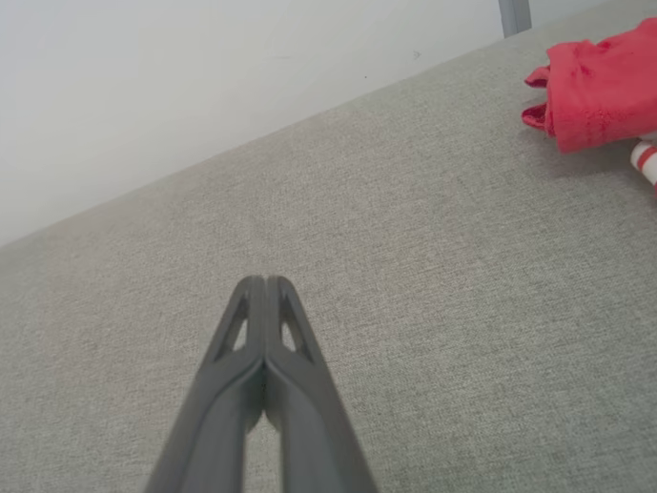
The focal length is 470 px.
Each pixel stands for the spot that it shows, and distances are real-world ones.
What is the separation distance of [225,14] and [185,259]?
34.6 cm

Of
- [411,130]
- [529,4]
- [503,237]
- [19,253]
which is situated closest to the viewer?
[503,237]

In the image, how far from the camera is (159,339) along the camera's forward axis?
10.08 inches

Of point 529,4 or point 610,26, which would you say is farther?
point 529,4

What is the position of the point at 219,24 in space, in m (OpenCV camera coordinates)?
(-0.124, -0.257, 0.515)

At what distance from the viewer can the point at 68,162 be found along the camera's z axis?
1.812 ft

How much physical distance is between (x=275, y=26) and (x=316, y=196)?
32.2 cm

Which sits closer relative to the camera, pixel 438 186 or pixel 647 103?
pixel 647 103

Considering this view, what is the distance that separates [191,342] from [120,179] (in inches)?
16.25

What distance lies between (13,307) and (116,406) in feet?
0.604

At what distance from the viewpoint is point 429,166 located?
29.0cm

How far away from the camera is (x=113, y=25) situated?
48.5 cm

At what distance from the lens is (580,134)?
0.720 ft

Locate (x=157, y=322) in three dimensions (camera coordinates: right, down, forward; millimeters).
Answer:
(-99, 45, 267)

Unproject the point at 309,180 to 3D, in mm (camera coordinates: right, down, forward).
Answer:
(-13, -45, 324)

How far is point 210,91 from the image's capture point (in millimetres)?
552

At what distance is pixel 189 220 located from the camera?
342mm

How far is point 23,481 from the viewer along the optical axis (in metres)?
0.222

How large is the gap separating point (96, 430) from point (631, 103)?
0.936 ft

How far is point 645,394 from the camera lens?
0.558ft

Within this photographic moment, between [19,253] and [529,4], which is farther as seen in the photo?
[529,4]

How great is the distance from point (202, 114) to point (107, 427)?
0.426 m

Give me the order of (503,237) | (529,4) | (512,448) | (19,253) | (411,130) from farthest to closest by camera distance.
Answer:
1. (529,4)
2. (19,253)
3. (411,130)
4. (503,237)
5. (512,448)
